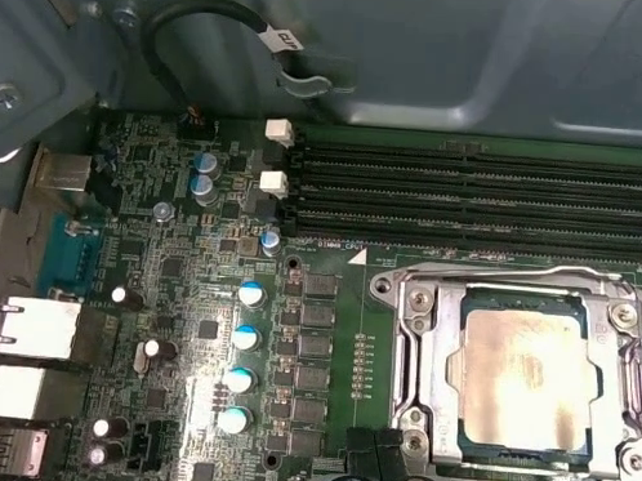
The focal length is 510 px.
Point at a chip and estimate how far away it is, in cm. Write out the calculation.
Location: (307, 410)
Endpoints: (293, 408), (325, 412)
Span in pixels = √((325 - 293)² + (412 - 408)²) = 32 px
True span ≈ 1.0 cm
Depth = focal length · true span / span in pixels = 510 · 1.0 / 32 = 15.9 cm
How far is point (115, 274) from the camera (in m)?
0.181
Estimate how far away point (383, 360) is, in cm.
17.2
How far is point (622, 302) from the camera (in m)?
0.173
